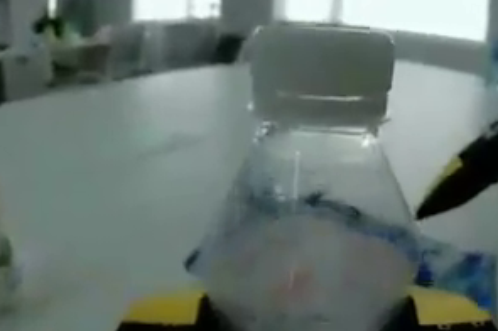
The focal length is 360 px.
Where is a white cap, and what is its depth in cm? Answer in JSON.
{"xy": [316, 73], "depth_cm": 7.7}
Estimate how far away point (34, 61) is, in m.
2.322
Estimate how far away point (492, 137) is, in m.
0.211
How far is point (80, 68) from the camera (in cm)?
276.1
